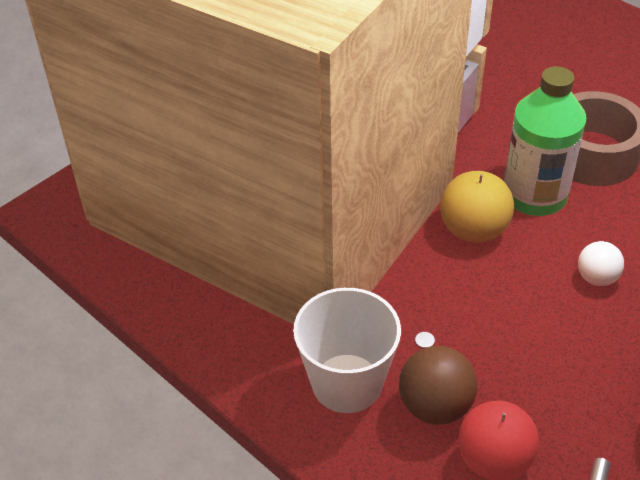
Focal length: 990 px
Q1. Camera-to-spot at (256,78) range?
A1. Approximately 0.732 meters.

Q2. In this picture, how far from the camera is the ball at pixel (601,263)?
A2. About 0.927 meters.

Q3. Distance, the cup at pixel (347,344) to the spot at (256,78)?
A3. Approximately 0.279 meters.

Q4. What is the distance between the camera and the bottle at pixel (545,145)?
A4. It's roughly 0.953 meters from the lens.

Q5. please estimate depth for the cup at pixel (347,344)
A5. Estimated at 0.895 meters.

